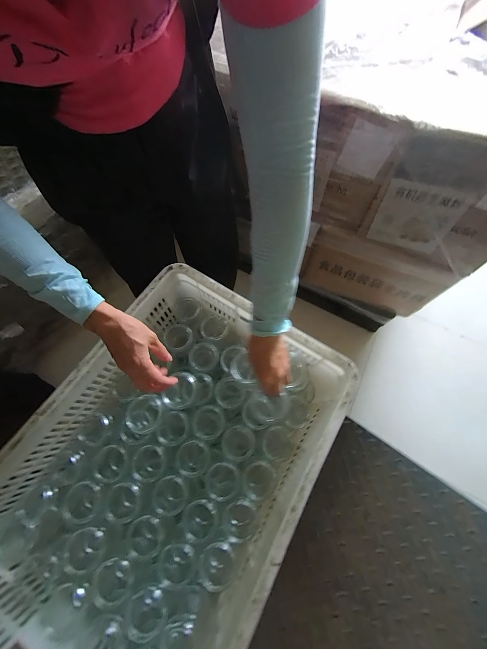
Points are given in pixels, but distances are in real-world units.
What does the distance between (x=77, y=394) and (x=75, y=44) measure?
0.438 metres

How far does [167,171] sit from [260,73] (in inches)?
11.62

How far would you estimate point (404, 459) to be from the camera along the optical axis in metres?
0.662

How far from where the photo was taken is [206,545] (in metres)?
0.396

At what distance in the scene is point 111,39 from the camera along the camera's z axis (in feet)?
0.571

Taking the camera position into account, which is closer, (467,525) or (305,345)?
(305,345)

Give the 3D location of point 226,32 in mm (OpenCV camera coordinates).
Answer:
(-13, -218, 177)

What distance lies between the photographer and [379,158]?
547 mm

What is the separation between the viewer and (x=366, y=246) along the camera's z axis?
727 millimetres

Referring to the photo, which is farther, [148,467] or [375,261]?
[375,261]

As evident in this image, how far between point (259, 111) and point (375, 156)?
1.638 feet

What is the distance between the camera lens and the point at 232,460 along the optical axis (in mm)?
454

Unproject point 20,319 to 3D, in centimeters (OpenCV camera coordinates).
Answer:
(-80.0, -1.9, 85.0)

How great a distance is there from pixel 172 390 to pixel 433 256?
76.3 cm

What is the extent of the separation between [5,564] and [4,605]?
0.091 metres

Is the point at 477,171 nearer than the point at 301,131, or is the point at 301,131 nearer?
the point at 301,131

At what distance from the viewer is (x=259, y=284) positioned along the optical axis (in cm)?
31.6

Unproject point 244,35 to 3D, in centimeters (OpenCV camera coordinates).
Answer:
(0.1, -21.4, 17.5)

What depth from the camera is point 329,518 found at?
0.612 m

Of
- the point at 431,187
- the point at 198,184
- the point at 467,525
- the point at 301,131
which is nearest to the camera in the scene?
the point at 301,131

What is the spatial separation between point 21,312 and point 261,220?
1012 mm

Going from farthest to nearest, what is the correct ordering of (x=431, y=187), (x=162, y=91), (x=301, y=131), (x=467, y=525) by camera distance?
(x=467, y=525)
(x=431, y=187)
(x=162, y=91)
(x=301, y=131)

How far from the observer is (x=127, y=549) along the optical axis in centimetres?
40.3
